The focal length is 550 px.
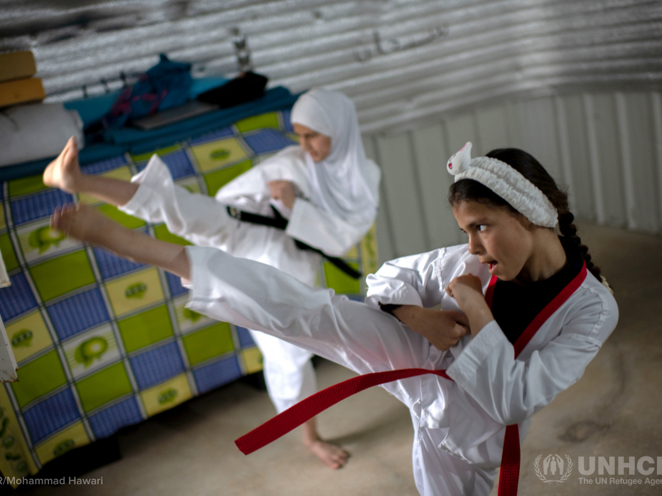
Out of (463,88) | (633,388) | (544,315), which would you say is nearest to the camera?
(544,315)

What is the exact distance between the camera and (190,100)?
9.70 ft

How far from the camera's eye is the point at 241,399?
303 centimetres

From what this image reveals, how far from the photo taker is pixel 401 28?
381cm

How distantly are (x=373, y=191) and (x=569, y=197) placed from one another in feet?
9.44

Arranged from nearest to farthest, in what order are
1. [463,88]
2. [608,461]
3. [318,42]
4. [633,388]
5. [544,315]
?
[544,315] < [608,461] < [633,388] < [318,42] < [463,88]

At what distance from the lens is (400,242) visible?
4.33 meters

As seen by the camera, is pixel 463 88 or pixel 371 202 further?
pixel 463 88

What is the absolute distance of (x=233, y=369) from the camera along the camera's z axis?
2.84m

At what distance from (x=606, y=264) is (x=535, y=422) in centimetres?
178

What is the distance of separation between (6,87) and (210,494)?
6.60ft

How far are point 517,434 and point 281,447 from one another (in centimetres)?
150

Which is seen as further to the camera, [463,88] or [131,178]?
[463,88]

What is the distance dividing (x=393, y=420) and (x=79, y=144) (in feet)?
6.54

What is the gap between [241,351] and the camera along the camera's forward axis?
284cm

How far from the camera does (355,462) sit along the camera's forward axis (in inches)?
95.7

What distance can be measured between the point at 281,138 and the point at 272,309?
5.92 feet

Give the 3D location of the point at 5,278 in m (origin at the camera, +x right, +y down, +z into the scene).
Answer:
(-1.26, 0.12, 2.10)

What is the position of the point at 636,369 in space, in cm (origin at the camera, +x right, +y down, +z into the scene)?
(148, 59, 272)

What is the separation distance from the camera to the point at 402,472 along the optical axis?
7.59 ft

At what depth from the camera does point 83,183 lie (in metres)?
1.83

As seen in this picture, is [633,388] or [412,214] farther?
[412,214]

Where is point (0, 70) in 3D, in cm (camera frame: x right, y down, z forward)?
(-146, -78, 240)
